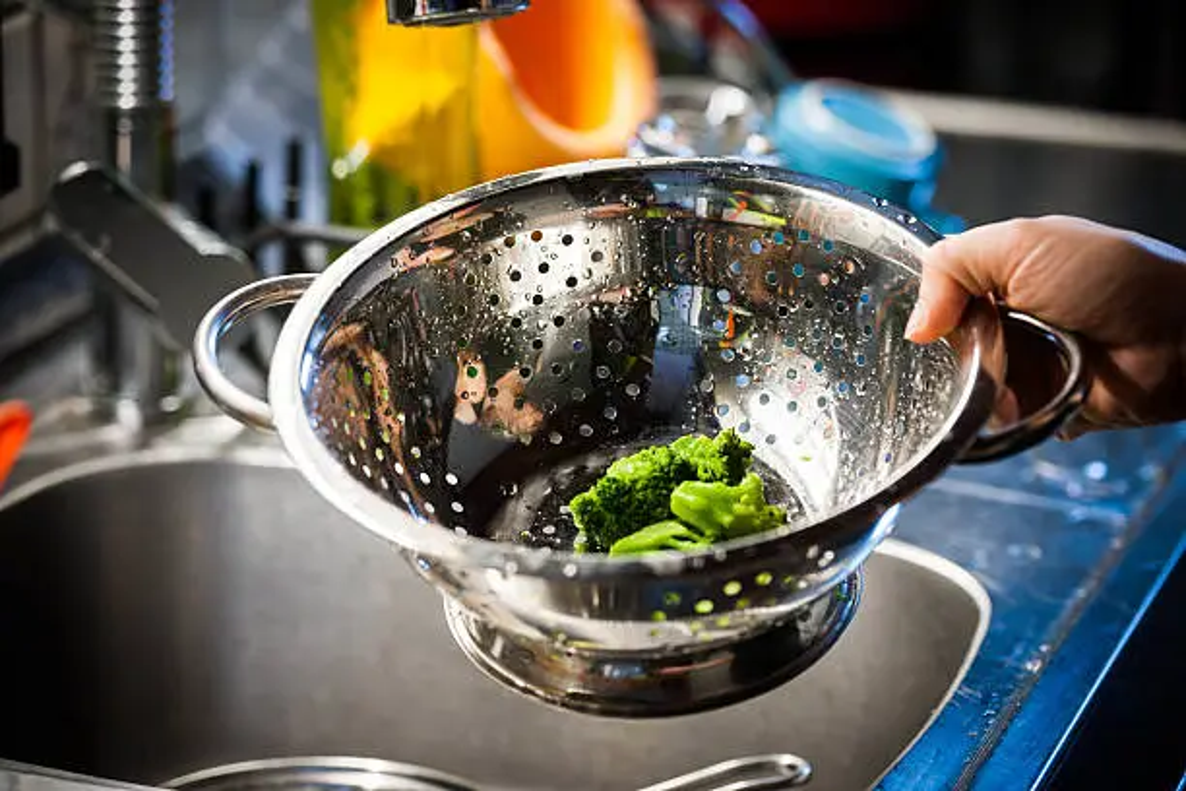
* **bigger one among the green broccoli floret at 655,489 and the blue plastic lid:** the blue plastic lid
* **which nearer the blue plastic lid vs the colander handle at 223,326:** the colander handle
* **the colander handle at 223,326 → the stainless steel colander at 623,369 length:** 0.154 meters
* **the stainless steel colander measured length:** 0.297 meters
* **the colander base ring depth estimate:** 0.825 meters
